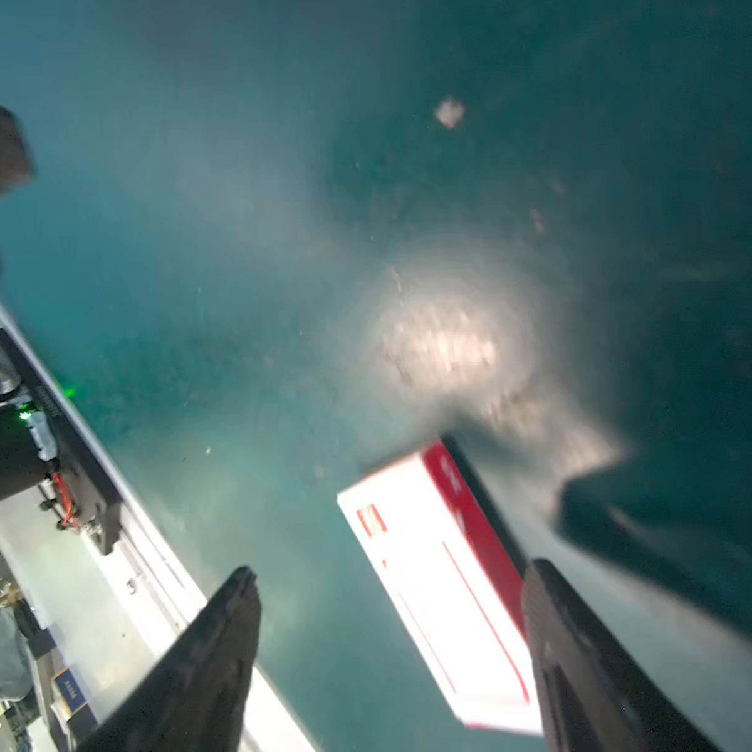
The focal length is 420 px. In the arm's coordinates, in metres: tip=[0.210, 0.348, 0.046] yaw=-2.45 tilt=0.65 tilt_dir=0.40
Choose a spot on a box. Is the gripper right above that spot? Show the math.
Box: at (428, 553)
Spot straight below the gripper: (431, 523)
Error right in the image ≈ 0.000 m
Error up in the image ≈ -0.009 m
Image right, in the arm's axes = (cos(yaw), sin(yaw)) = (cos(-2.45), sin(-2.45)) = (-0.770, -0.638)
Image up, in the arm's axes = (-sin(yaw), cos(yaw)) = (0.638, -0.770)
Move = error right · image right + error up · image up = 0.000 · (-0.770, -0.638) + (-0.009) · (0.638, -0.770) = (-0.006, 0.007) m
Target = tip + move = (0.210, 0.348) + (-0.006, 0.007) = (0.204, 0.355) m
Length of the move = √((-0.006)² + 0.007²) = 0.009 m
Lined up (within 0.02 m)? 0.009 < 0.02, so yes
